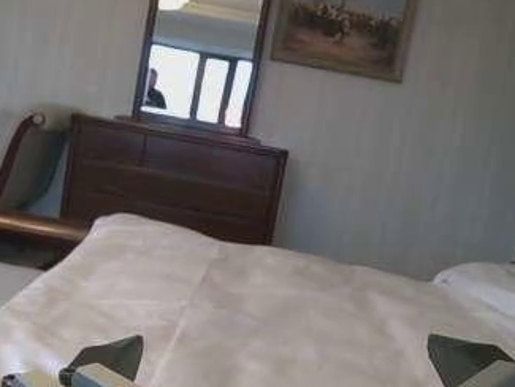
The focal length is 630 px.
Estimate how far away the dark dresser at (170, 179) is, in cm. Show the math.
True size ≈ 114.0 cm
Edge pixels: (67, 165), (279, 194)
Apparent size = √((279 − 67)² + (194 − 165)²) = 214 px
Depth = focal length × true size ÷ apparent size = 630 × 114.0 ÷ 214 = 335.6 cm
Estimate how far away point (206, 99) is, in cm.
374.4
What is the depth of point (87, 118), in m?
3.296
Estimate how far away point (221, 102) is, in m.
3.746
